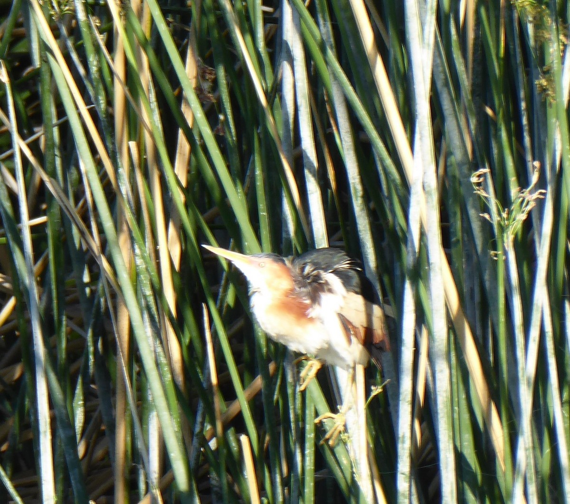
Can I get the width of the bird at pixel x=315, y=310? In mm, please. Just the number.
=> 101
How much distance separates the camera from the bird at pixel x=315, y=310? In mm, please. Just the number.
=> 919
